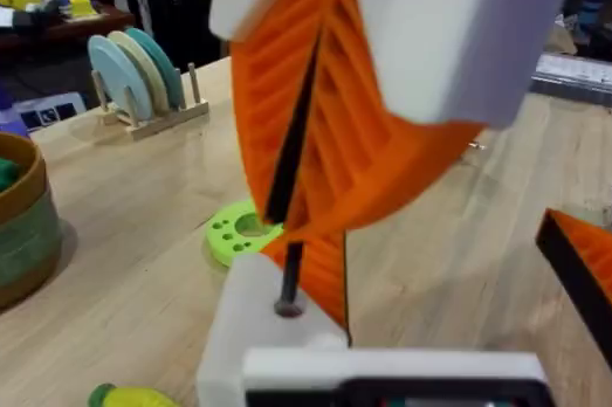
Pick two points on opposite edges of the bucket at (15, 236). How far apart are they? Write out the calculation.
Physical span ≈ 14.0 cm
Edges: (19, 136), (19, 301)
Span in the image = 301 - 136 = 165 px
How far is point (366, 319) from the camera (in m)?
0.351
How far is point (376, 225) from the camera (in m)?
0.450
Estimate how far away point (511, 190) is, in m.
0.519
